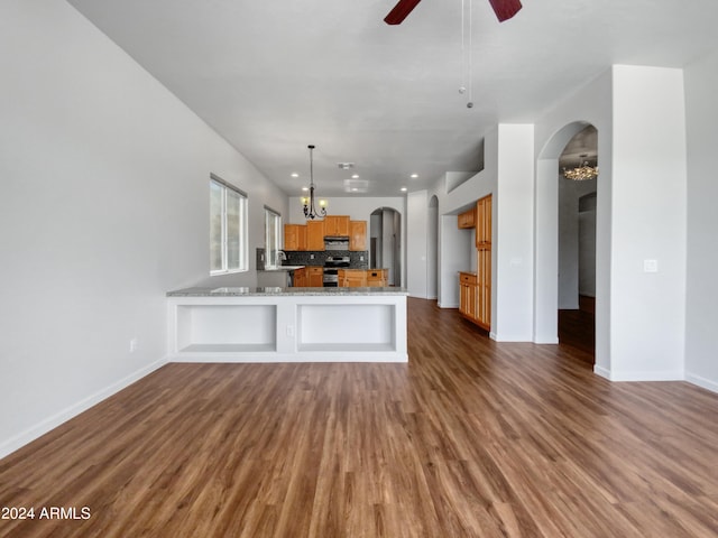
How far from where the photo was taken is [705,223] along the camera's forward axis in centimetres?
295

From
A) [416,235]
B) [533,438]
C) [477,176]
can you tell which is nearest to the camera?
[533,438]

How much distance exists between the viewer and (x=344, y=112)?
13.0 feet

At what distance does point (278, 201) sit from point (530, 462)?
7.48 m

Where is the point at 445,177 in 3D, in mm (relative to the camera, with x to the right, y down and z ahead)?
(1824, -1918, 6949)

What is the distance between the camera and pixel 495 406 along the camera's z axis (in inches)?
101

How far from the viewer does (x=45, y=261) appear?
2.14 m

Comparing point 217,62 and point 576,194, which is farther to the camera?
point 576,194

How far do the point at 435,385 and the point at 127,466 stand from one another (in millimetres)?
2289

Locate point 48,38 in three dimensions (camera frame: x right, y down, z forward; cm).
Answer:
(-203, -151, 217)

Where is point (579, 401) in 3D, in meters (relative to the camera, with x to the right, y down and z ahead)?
(1.76, 1.06, 2.64)

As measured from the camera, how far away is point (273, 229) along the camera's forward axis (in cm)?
815

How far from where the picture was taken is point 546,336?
14.3ft

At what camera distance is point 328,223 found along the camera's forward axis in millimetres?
8891

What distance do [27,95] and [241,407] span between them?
96.9 inches

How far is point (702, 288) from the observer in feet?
9.75

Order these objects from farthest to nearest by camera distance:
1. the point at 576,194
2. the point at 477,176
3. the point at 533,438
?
the point at 576,194, the point at 477,176, the point at 533,438

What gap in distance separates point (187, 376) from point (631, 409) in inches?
149

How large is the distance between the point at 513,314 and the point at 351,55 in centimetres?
367

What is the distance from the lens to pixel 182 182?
3.78 meters

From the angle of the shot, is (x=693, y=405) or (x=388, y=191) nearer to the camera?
(x=693, y=405)

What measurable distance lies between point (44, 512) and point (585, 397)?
3.50 m

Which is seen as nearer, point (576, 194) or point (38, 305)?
point (38, 305)
